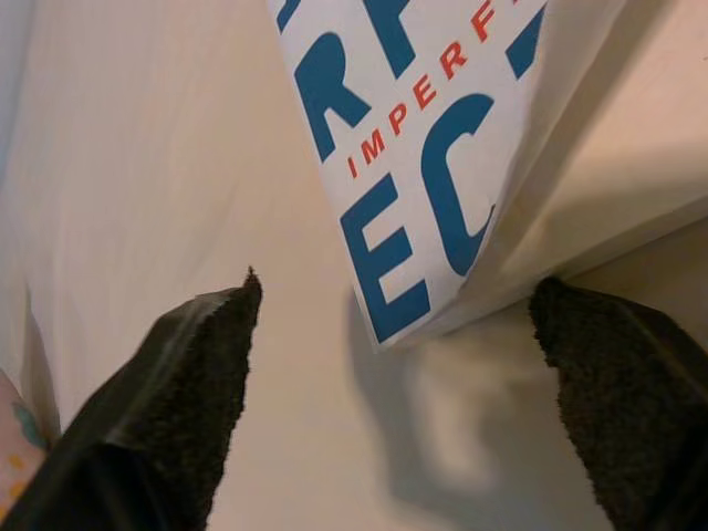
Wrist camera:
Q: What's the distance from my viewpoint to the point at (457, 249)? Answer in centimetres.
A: The depth of the point at (457, 249) is 9.8 cm.
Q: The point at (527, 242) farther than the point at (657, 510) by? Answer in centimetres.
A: Seen from the camera, the point at (527, 242) lies further off than the point at (657, 510) by about 2.6 cm.
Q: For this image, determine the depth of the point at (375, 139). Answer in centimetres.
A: In camera coordinates, the point at (375, 139) has a depth of 11.9 cm.
